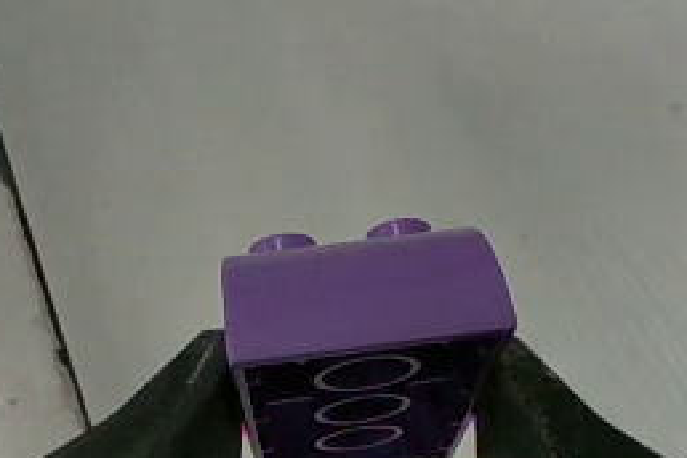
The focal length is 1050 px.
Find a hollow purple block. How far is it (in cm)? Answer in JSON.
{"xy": [363, 344], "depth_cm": 11.3}
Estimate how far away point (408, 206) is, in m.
0.40
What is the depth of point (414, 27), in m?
0.42
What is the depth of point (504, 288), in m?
0.12
